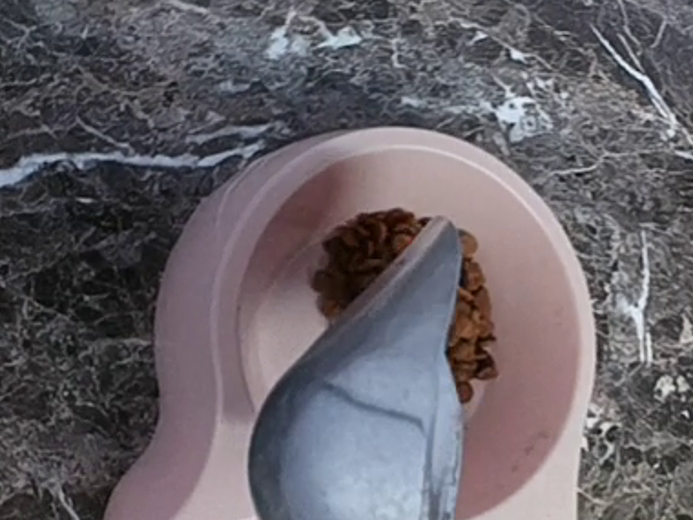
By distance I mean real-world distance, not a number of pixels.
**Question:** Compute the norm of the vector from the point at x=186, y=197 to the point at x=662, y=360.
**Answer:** Around 0.243 m

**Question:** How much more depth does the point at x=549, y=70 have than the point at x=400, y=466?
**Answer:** Around 0.216 m

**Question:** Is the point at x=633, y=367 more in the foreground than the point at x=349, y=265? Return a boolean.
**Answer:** False

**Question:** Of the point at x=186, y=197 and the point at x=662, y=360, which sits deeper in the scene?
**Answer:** The point at x=662, y=360

